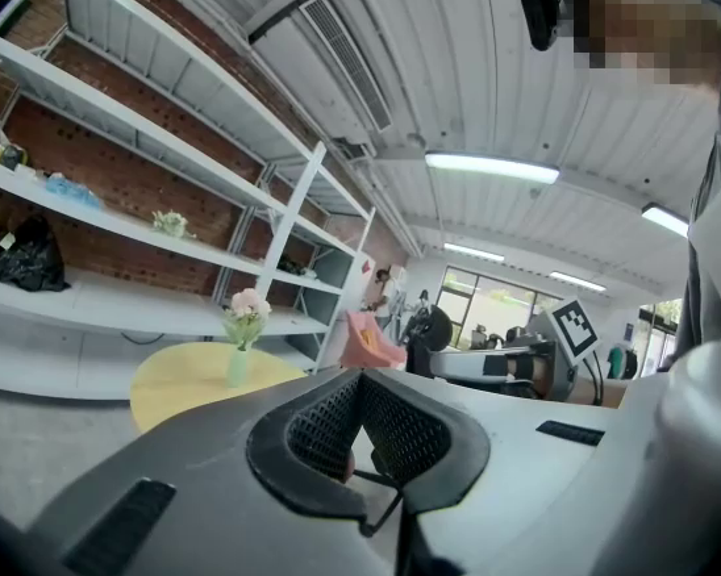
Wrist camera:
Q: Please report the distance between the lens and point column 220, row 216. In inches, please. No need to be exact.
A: 53 in.
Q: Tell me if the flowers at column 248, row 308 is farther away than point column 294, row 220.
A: No.
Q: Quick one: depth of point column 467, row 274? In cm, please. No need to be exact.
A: 515 cm.
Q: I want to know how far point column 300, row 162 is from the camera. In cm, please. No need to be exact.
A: 133 cm.
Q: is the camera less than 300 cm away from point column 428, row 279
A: No.
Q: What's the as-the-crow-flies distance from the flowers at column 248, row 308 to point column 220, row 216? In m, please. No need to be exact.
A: 1.34 m.
